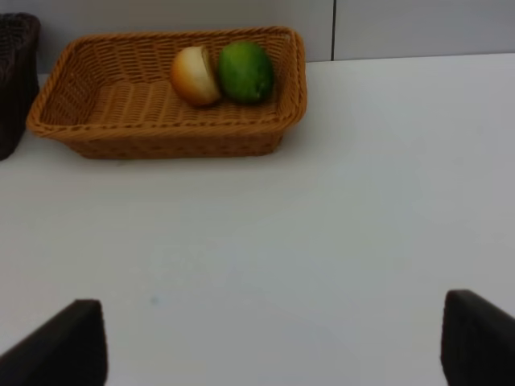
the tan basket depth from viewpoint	18 inches.
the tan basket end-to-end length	11 inches.
